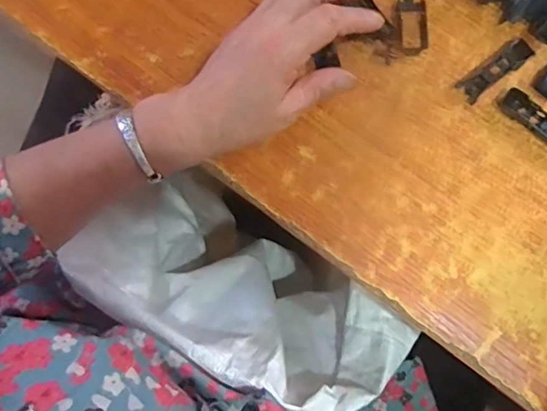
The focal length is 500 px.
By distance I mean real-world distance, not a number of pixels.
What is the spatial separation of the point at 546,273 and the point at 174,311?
0.297m

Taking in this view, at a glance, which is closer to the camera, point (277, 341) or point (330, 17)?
point (330, 17)

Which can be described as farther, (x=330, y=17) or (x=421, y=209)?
(x=421, y=209)

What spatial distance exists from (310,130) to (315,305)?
0.195 m

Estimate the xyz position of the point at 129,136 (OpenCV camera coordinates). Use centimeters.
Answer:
(-9.1, -4.6, 32.8)

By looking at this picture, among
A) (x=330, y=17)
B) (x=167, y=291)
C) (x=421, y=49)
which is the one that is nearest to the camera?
(x=330, y=17)

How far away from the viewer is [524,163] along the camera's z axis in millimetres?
372

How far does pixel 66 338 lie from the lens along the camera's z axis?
30.1 cm

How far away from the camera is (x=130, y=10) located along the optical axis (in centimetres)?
40.0

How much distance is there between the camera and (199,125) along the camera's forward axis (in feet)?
1.063

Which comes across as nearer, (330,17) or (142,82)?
(330,17)

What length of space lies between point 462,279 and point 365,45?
0.638 ft

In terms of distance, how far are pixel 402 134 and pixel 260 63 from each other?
0.445 feet

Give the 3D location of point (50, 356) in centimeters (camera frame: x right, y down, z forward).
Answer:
(-11.8, 7.9, 29.3)

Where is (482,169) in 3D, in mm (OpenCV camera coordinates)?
(161, -29, 374)

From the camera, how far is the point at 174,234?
0.505 m

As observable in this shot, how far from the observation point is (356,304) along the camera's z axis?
450mm

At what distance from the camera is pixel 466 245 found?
0.367 meters

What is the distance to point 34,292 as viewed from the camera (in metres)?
0.440

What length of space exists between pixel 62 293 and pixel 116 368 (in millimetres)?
173

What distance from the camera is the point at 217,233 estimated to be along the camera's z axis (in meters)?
0.713

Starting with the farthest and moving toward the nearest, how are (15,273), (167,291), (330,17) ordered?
(167,291), (15,273), (330,17)

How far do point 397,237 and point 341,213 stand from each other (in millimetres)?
45
